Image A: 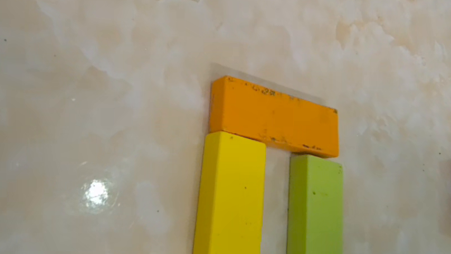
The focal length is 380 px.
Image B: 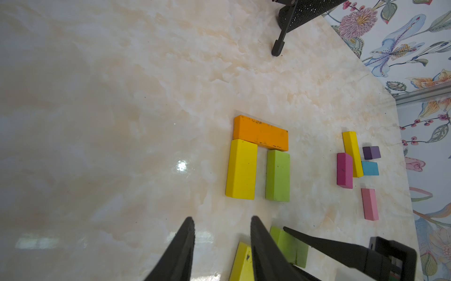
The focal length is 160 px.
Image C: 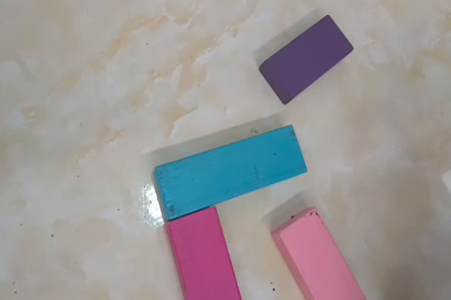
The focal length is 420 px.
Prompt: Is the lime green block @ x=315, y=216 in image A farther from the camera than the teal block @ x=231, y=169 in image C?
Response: nope

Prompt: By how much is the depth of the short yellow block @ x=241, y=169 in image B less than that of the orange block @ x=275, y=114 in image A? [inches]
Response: 1.3 inches

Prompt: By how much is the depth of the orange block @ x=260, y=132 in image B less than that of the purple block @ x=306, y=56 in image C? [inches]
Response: 3.2 inches

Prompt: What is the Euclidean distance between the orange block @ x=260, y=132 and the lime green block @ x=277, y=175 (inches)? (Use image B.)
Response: 2.2 inches

